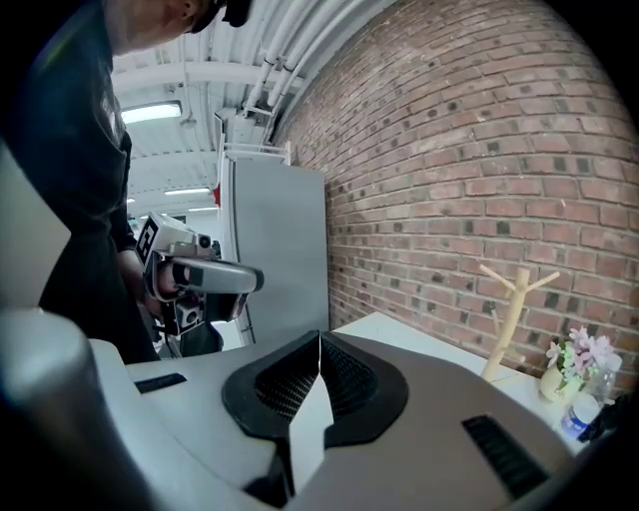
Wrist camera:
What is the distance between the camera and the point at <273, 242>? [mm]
Maybe 718 millimetres.
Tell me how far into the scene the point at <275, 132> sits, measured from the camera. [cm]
The camera is 176.2 centimetres from the point at <275, 132>.
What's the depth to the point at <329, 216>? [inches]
That's 37.5 inches.
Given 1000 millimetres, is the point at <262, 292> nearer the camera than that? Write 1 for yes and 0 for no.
1
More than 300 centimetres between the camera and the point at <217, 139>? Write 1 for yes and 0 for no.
0
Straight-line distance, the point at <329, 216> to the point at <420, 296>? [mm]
The distance is about 688 millimetres.
